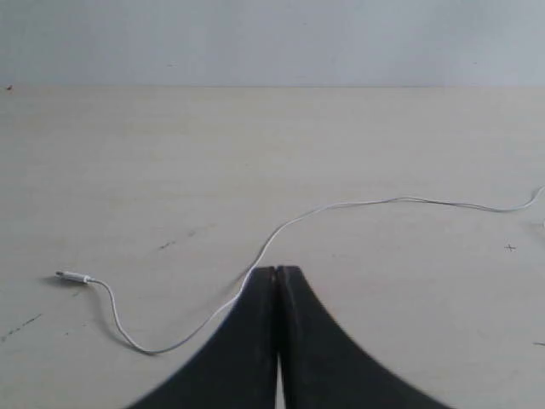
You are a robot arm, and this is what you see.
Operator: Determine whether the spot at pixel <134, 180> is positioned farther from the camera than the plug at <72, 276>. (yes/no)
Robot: yes
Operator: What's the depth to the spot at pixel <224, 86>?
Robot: about 67.3 centimeters
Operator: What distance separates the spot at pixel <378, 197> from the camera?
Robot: about 45.5 centimeters
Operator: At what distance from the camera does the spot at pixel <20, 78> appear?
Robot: about 62.0 centimeters
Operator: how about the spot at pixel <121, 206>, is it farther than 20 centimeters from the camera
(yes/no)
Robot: yes
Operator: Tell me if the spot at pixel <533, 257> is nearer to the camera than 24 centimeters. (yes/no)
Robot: no
